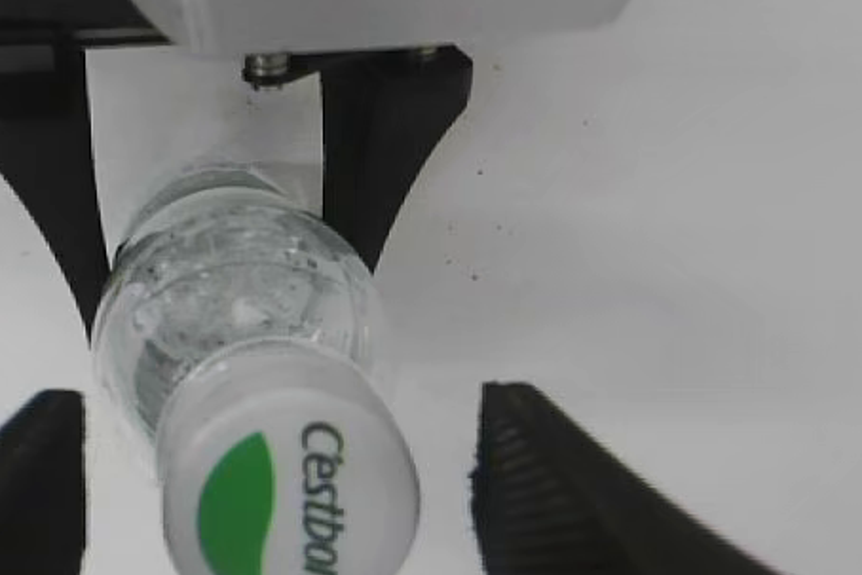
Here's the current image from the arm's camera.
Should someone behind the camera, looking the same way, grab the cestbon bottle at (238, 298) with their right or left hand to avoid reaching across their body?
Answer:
Left.
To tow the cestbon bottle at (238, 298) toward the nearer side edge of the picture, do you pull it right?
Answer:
No.
